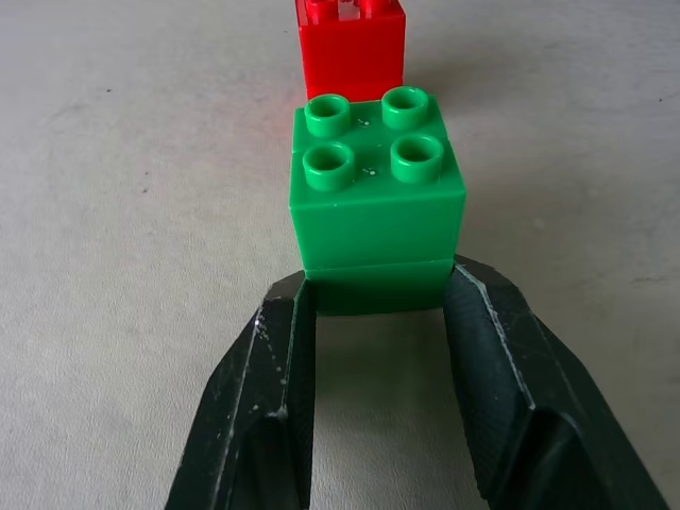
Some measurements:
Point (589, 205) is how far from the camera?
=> 12.0cm
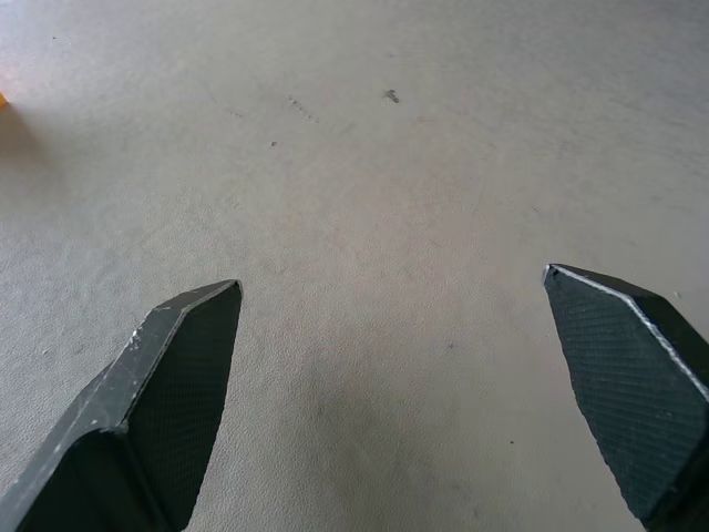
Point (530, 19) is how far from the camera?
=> 21.6cm
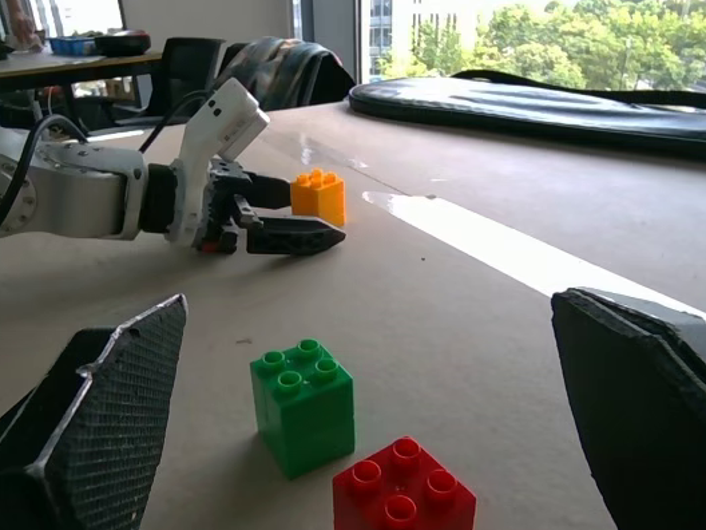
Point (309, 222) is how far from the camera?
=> 37.1cm
